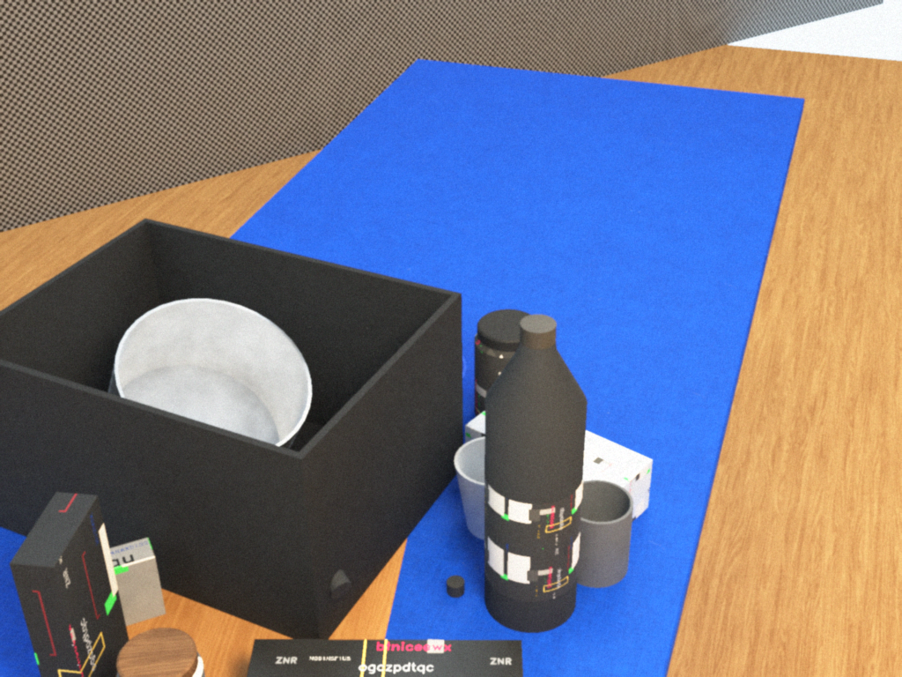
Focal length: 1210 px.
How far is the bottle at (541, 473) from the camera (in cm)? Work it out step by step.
Actual size ≈ 8.5 cm
Endpoints: (484, 473), (582, 473)
Apparent size = 582 - 484 = 98 px
Distance = focal length * actual size / apparent size = 1210 * 8.5 / 98 = 104.9 cm
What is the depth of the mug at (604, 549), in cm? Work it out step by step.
Actual size ≈ 10.2 cm
Endpoints: (602, 587), (608, 481)
Apparent size = sqrt((608 - 602)^2 + (587 - 481)^2) = 106 px
Distance = focal length * actual size / apparent size = 1210 * 10.2 / 106 = 116.4 cm
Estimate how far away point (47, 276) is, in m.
3.66
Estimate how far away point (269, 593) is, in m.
1.10
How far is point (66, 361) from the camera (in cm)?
129.4
